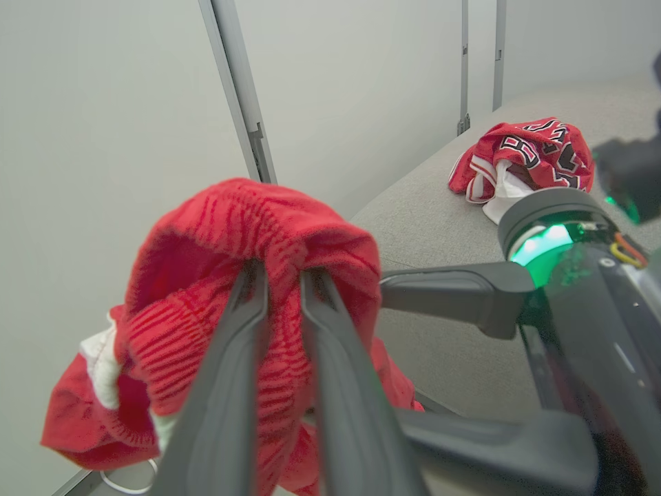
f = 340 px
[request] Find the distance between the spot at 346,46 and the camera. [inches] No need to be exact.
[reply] Its depth is about 33 in.
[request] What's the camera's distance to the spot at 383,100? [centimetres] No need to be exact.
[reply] Depth: 103 cm.
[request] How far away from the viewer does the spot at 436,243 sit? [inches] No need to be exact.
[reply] I'd say 19 in.
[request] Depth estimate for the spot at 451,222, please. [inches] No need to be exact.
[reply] Maybe 20 in.
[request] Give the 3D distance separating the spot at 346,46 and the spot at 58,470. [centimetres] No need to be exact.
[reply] ~109 cm
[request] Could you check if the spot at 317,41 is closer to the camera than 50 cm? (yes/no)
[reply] No
